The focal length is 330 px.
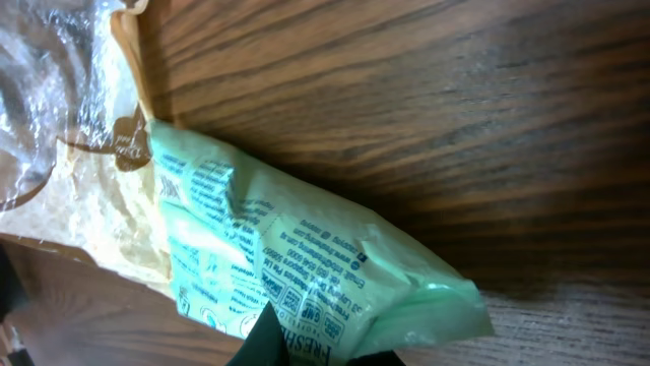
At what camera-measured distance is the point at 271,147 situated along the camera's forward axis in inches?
4.49

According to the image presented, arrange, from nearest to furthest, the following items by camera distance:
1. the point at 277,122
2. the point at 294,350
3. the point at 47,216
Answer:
the point at 294,350 < the point at 277,122 < the point at 47,216

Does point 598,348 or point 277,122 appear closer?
point 598,348

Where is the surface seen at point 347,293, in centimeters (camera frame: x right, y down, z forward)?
(0.5, 2.2, 6.6)

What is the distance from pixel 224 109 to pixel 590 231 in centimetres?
11.3

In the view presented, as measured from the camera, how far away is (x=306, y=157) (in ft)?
0.352

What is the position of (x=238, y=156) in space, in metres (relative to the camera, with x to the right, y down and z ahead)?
(-0.026, -0.008, 0.103)

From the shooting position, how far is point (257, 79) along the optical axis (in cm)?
10.8

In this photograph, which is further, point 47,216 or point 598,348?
point 47,216

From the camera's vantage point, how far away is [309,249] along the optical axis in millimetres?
74

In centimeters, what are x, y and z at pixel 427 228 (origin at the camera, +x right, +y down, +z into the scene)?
(2.9, 1.3, 9.2)

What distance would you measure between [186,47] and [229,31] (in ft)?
0.078

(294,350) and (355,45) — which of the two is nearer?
(294,350)

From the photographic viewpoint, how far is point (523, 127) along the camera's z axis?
0.071 meters

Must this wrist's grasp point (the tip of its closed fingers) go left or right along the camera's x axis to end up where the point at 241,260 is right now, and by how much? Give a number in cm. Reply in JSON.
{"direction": "left", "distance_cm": 2.2}

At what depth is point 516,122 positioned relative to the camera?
0.072 meters

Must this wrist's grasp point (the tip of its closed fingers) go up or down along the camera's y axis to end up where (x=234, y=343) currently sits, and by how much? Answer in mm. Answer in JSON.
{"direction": "down", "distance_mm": 52}

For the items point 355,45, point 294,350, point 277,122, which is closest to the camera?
point 294,350

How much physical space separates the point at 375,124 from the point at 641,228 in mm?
61

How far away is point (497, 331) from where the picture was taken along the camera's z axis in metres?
0.091

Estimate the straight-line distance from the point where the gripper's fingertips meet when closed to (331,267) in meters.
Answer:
0.030

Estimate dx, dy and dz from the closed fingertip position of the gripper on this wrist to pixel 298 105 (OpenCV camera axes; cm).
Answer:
(-0.7, -5.8, 0.8)

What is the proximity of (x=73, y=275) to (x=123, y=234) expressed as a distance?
0.228 metres

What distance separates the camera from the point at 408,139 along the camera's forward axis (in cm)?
8.7

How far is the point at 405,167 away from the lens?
0.090 m

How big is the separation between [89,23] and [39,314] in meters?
0.545

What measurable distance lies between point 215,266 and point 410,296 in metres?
0.060
